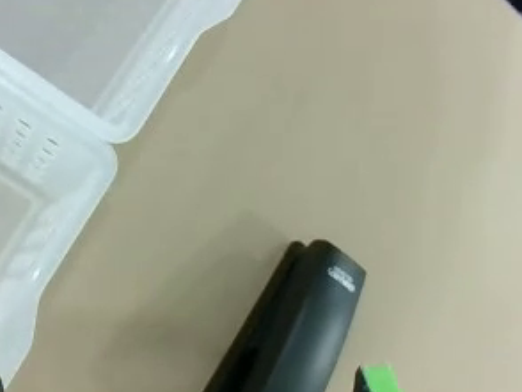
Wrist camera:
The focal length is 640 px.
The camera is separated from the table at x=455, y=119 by 0.387 m.
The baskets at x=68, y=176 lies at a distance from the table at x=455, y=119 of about 0.249 m.
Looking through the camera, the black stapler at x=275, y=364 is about 0.260 m away.
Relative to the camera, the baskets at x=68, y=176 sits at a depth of 0.235 m.
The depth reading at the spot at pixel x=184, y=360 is 0.290 m.
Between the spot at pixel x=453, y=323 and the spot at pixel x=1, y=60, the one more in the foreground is the spot at pixel x=1, y=60.
